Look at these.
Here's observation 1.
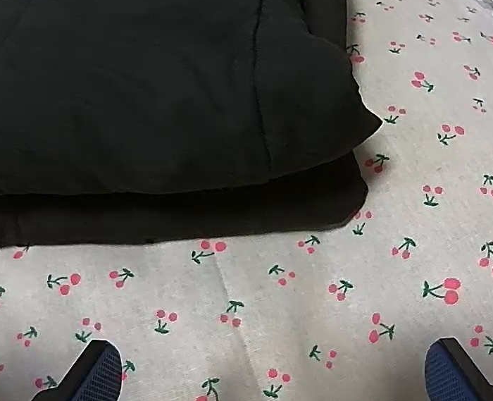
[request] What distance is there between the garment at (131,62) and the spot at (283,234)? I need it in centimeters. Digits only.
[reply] 11.2
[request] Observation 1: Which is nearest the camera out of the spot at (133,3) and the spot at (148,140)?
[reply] spot at (148,140)
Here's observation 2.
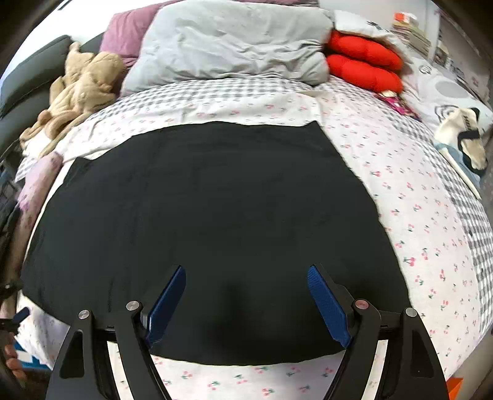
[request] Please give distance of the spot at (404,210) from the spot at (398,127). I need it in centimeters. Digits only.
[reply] 35.9
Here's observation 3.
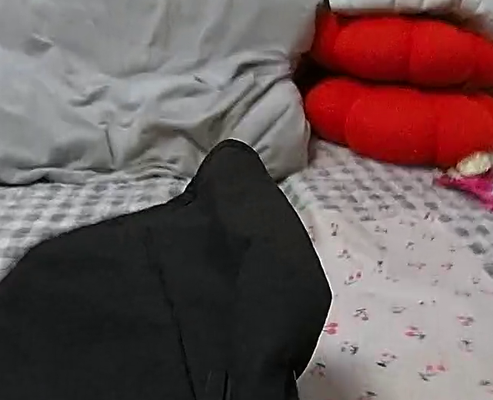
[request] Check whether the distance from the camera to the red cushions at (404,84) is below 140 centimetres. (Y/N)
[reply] Y
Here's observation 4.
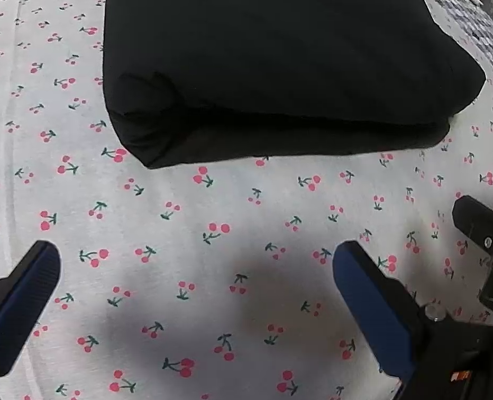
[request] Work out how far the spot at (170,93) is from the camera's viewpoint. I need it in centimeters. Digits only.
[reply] 16.3
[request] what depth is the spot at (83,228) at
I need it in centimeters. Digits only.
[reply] 18.7
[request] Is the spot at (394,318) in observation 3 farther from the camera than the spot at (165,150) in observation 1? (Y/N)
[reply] Y
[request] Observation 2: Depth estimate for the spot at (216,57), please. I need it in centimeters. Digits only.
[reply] 47.2
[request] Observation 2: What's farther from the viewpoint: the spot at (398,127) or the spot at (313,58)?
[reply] spot at (313,58)
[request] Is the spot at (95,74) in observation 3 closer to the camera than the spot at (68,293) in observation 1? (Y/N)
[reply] N
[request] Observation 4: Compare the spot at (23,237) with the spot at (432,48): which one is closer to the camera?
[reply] spot at (23,237)
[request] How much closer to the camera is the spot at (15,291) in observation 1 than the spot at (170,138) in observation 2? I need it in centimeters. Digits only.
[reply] 11.9
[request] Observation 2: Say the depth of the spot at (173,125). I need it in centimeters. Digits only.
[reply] 36.8
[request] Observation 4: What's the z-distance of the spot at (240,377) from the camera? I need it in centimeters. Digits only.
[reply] 17.5
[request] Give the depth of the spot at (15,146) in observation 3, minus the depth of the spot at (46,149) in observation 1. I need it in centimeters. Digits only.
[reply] 37.8
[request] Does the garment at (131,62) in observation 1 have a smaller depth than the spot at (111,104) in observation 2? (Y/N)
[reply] Y
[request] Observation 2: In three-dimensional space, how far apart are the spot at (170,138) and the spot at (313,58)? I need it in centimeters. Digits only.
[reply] 60.0
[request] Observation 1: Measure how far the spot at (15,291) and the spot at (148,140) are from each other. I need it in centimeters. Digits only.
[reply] 11.7
